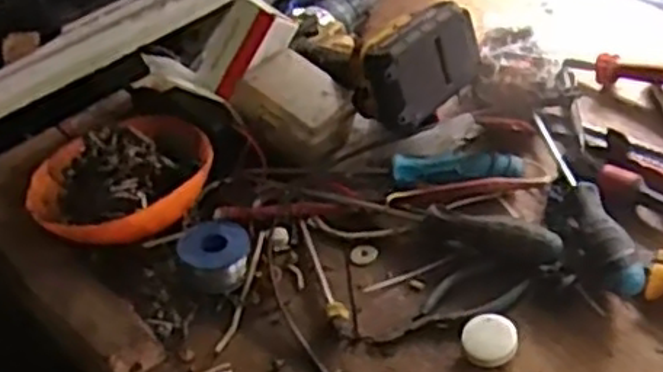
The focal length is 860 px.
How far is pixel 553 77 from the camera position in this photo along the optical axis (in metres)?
0.807

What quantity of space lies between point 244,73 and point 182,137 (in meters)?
0.084

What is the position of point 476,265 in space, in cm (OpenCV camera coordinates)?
(11.4, 6.2, 66.4)

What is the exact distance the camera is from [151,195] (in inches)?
28.49

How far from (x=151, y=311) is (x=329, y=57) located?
0.922 ft

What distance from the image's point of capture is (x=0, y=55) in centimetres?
82.2

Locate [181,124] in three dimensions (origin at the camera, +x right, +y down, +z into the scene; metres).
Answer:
(-0.132, -0.054, 0.809)

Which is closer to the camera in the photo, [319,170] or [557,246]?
[557,246]

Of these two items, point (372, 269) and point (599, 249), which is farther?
point (372, 269)

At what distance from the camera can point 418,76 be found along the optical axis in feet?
2.422

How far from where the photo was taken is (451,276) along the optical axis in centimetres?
66.3

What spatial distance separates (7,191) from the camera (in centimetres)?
79.1

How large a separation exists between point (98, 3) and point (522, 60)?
1.365ft

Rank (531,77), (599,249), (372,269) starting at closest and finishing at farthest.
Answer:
(599,249), (372,269), (531,77)

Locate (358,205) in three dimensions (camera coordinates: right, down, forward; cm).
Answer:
(2.3, 1.7, 72.4)

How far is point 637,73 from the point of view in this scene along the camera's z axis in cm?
78.7

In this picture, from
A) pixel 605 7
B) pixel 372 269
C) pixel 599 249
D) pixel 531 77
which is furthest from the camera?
pixel 605 7

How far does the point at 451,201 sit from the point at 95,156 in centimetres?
28.4

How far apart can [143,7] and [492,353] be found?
53.1 centimetres

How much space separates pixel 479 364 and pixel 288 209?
8.88 inches

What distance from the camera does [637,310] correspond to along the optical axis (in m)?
0.607

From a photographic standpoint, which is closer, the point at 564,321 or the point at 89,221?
the point at 564,321

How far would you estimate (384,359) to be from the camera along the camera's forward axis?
62.1cm
